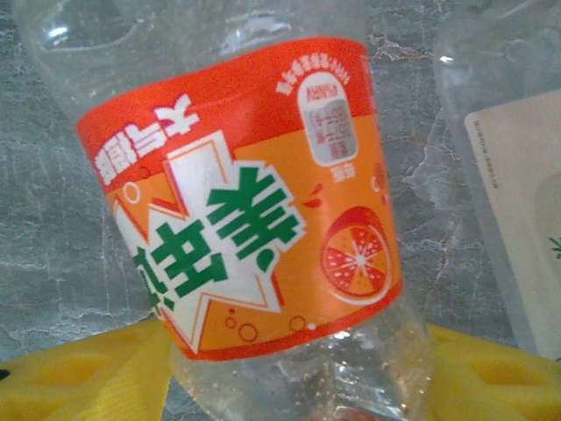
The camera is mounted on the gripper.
Can you tell me whether pixel column 481, row 360 or pixel column 21, row 316 is closer to the camera?
A: pixel column 21, row 316
B: pixel column 481, row 360

B

Looking at this photo, what's the depth of pixel column 353, row 131?
A: 2.1 inches
B: 1.0 inches

A

In terms of distance from the camera, does pixel column 31, row 380 exceed pixel column 440, row 205?
A: Yes
B: No

B

Distance from pixel column 481, row 360 to pixel column 353, row 131?
A: 8.9 inches
B: 4.4 inches
C: 2.2 inches
D: 1.1 inches

C

How much greater is the camera distance to pixel column 514, row 32 than to pixel column 382, row 212?
A: 3.0 inches
B: 5.1 inches
C: 1.8 inches

C

What is the direct line distance between pixel column 440, row 205 and pixel column 31, row 380?
A: 7.9 inches
B: 4.3 inches

B

